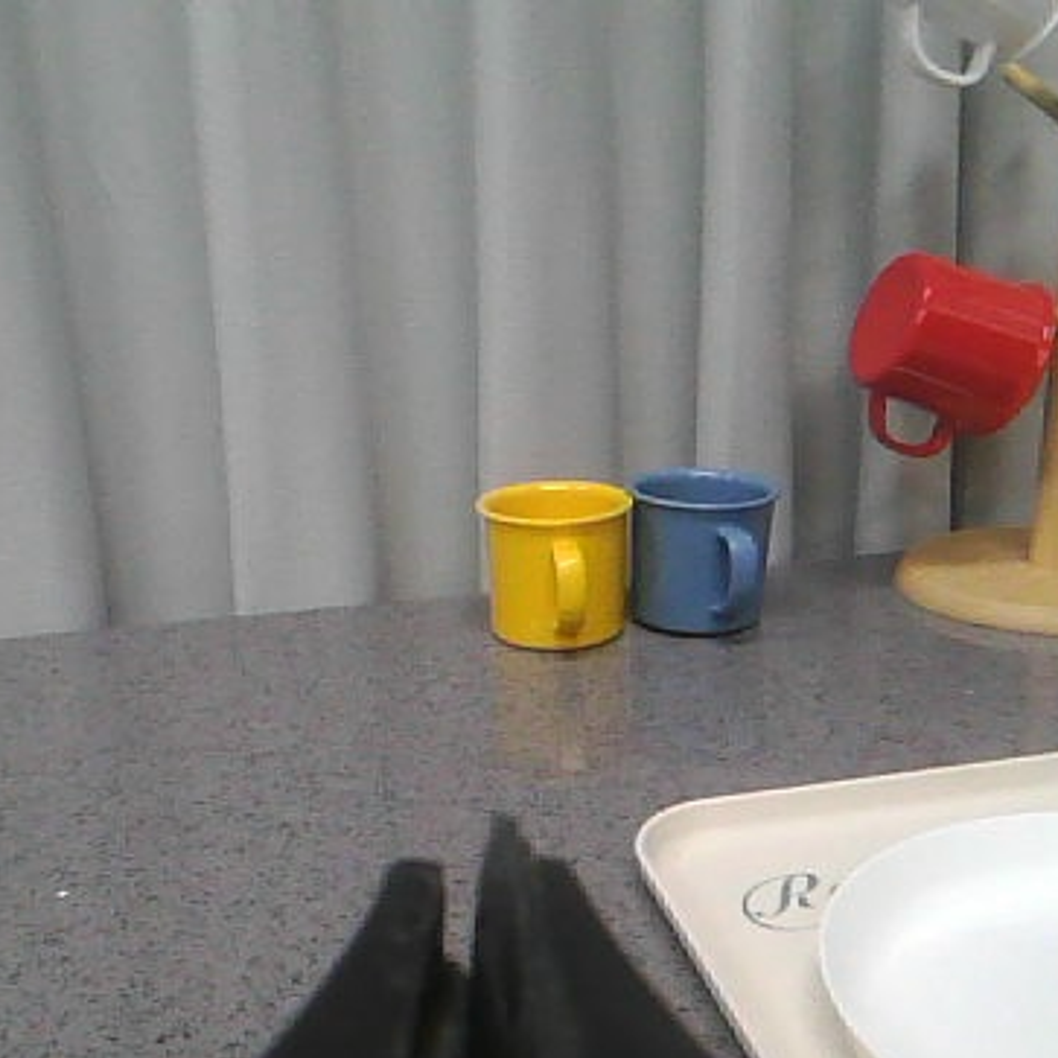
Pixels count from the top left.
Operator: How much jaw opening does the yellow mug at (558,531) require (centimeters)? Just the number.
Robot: 6.6
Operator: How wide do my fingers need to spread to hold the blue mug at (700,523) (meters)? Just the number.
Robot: 0.066
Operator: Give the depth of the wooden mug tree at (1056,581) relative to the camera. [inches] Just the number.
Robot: 28.7
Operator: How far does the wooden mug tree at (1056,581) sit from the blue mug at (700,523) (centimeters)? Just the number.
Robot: 19.5
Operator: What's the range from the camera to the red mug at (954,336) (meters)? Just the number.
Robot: 0.659
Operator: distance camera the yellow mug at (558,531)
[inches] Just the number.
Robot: 26.2
